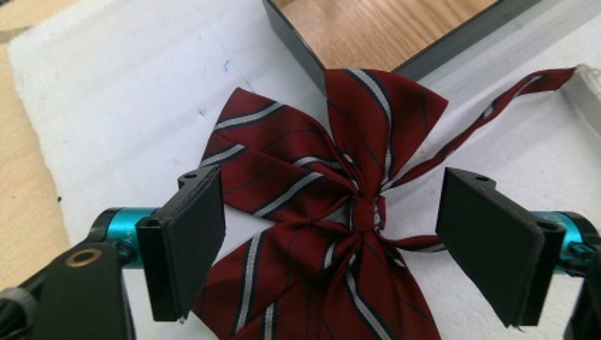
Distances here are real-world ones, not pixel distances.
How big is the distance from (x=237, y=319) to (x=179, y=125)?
11.3cm

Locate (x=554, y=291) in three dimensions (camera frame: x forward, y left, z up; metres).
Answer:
(0.135, -0.113, -0.054)

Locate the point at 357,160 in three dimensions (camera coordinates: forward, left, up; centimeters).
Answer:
(14.0, -2.7, 0.4)

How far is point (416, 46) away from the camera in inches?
6.53

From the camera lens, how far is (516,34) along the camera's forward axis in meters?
0.17

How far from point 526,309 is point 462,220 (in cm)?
2.6

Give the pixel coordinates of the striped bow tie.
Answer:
[298, 170]

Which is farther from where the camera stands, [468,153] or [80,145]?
[80,145]

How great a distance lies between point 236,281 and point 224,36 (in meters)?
0.15

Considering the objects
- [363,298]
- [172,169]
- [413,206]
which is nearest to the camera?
[363,298]

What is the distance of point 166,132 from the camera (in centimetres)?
18.3

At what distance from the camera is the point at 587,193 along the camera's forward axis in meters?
0.14

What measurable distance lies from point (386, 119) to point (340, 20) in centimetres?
7.6

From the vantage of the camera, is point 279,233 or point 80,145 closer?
point 279,233

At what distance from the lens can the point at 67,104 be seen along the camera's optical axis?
19.8 centimetres

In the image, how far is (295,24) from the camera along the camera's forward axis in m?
0.18

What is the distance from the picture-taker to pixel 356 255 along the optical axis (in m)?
0.14

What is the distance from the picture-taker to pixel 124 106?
7.56 inches
